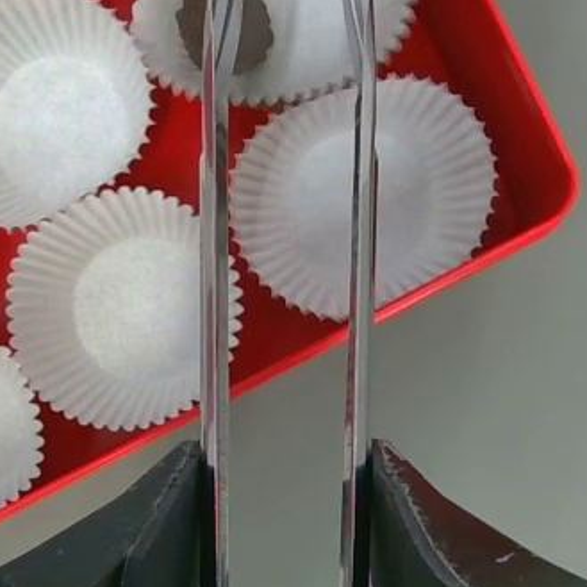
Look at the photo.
If the red box at 459,45 must end up exactly halfway across the photo, which way does it travel, right or left?
Answer:
Left.
Suppose the picture is shown in a mirror. Does the red box at 459,45 then appear on the left?
Answer:
Yes.
